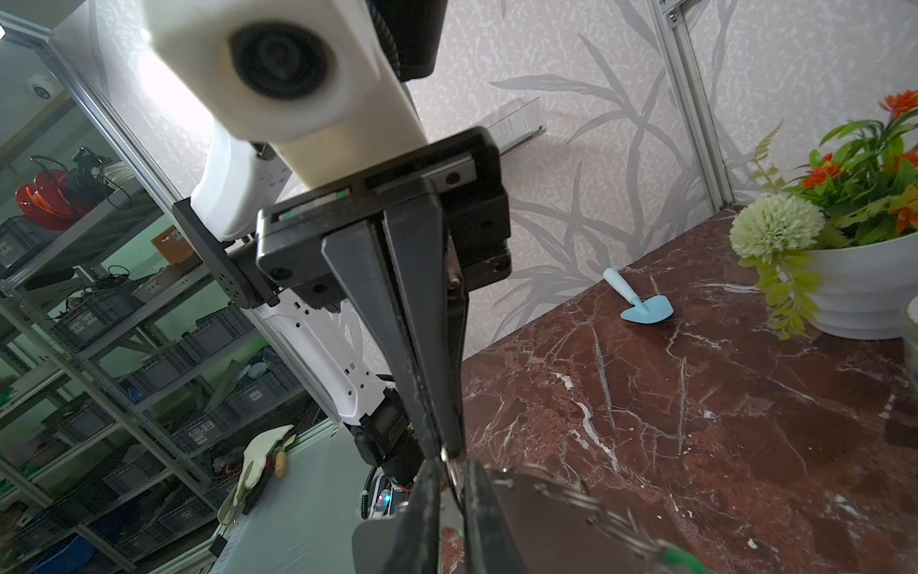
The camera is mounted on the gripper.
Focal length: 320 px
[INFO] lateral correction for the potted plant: Right.
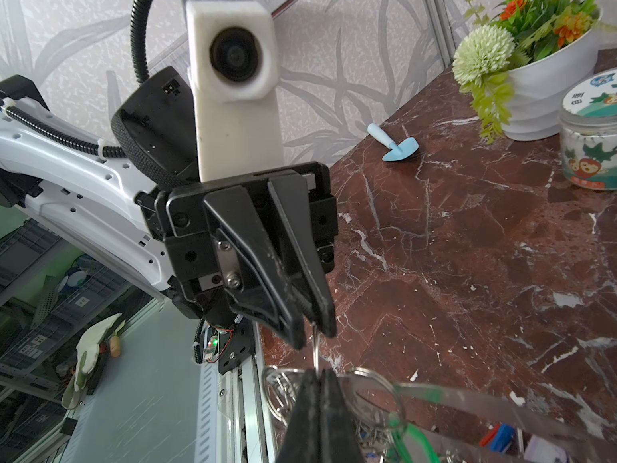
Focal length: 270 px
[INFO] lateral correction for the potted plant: Right.
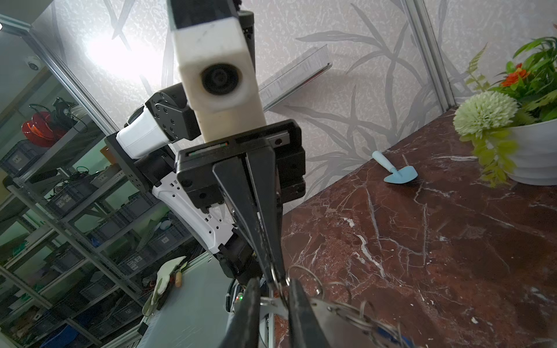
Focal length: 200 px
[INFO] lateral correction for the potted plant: Right.
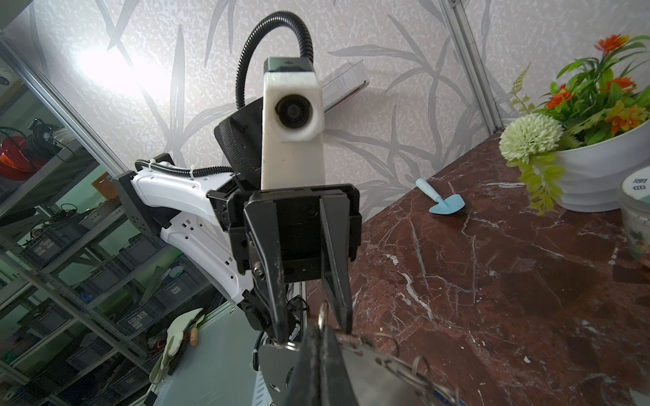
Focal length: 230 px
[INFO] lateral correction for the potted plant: Right.
